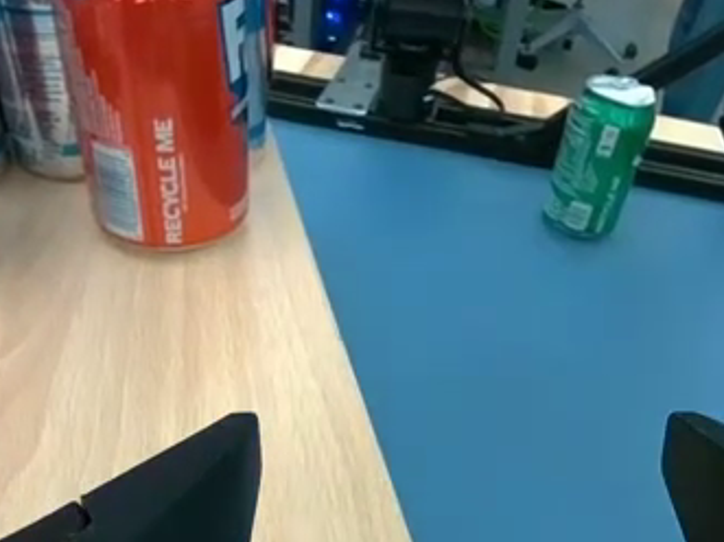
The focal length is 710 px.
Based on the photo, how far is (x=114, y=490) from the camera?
3.08 inches

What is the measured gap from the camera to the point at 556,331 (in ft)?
1.714

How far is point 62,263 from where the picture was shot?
0.284m

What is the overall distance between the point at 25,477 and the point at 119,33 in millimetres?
145

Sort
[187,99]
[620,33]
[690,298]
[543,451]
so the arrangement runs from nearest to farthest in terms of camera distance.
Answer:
[187,99]
[543,451]
[690,298]
[620,33]

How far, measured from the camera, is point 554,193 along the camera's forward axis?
1.965ft

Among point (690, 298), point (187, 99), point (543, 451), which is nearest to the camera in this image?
point (187, 99)

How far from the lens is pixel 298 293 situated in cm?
28.6

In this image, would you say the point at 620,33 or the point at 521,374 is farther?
the point at 620,33

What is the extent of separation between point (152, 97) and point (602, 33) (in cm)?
285.8

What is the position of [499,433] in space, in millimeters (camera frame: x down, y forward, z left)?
(107, 453, -90)

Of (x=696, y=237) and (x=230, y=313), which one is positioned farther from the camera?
(x=696, y=237)

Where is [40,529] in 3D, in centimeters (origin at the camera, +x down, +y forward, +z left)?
(2.5, 6.9, 3.1)

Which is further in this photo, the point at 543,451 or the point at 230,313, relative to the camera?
the point at 543,451

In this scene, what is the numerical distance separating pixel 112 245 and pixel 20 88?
0.073m

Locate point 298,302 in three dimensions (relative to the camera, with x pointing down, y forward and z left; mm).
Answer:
(13, 281, 25)

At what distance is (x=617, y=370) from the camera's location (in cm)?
49.5

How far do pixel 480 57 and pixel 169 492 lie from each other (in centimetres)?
258.6

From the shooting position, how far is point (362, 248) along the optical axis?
1.912 feet

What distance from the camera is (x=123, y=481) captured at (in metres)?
0.080

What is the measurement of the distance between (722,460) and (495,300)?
0.461m

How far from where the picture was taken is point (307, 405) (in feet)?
0.806

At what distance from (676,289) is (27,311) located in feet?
1.613
